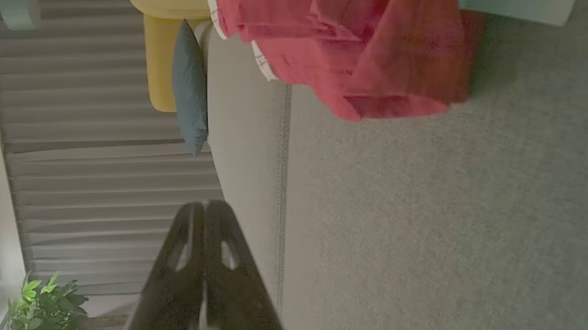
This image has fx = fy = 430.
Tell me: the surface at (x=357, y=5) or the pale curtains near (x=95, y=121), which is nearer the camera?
The surface at (x=357, y=5).
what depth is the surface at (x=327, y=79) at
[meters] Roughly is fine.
About 0.18 m.
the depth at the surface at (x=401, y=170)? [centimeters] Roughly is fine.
About 22 cm.
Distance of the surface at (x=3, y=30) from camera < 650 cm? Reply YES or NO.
YES.
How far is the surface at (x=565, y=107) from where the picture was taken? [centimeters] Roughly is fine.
About 15 cm.
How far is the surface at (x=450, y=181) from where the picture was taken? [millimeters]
About 191 mm.
